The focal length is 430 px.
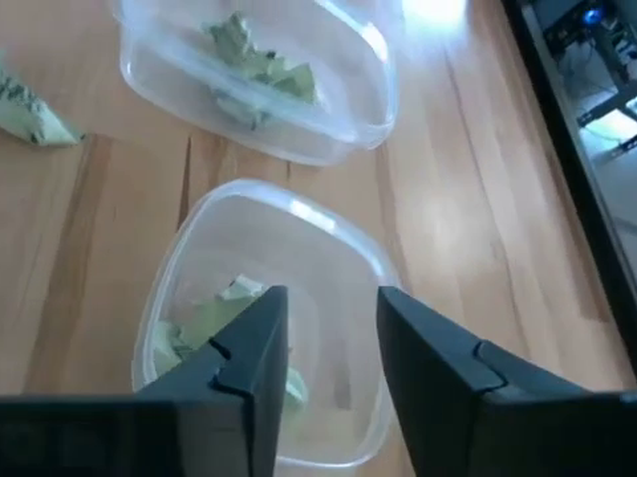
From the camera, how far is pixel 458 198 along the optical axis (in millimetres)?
312

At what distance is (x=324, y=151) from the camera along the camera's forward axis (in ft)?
0.762

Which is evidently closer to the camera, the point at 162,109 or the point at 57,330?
the point at 57,330

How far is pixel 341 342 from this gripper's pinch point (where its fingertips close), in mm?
105

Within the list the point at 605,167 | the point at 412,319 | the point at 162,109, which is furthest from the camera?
the point at 605,167

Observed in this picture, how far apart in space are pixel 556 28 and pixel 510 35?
3093 mm

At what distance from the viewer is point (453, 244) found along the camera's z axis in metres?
0.288

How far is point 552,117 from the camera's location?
44.8 centimetres

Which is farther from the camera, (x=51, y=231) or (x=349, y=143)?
(x=349, y=143)

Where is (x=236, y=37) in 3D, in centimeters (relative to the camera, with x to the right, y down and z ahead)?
(-4.2, -10.5, 22.3)

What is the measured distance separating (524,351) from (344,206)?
6.02 inches

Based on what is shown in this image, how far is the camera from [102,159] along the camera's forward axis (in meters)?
0.181

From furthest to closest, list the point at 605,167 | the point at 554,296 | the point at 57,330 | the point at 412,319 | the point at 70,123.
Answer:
the point at 605,167, the point at 554,296, the point at 70,123, the point at 57,330, the point at 412,319

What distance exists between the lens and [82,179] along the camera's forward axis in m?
0.173

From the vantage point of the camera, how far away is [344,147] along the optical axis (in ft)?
0.758

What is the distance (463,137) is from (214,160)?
0.734 ft

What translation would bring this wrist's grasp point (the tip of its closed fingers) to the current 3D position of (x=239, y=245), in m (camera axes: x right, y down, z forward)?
(-0.042, -0.015, 0.085)

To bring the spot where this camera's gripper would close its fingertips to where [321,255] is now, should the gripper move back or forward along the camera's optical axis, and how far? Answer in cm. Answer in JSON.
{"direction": "forward", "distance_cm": 5.7}

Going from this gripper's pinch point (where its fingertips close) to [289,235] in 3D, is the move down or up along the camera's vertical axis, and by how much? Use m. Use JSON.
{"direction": "up", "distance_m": 0.019}

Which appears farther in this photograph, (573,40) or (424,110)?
(573,40)

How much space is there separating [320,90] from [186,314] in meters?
0.166

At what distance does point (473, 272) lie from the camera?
0.941ft

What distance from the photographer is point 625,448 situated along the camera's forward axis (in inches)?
1.55

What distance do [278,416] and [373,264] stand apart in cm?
8.7

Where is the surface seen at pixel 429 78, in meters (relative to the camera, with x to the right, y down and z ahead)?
(0.092, -0.132, 0.361)

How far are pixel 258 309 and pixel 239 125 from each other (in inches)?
5.94

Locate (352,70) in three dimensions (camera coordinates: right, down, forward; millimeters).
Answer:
(22, -108, 279)
